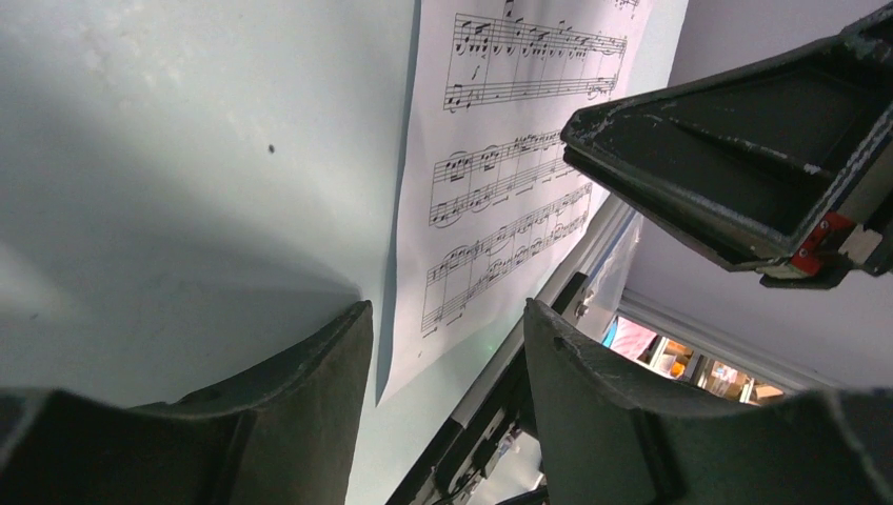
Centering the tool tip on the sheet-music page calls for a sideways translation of 3.0 cm to the right.
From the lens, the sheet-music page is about 17.0 cm away.
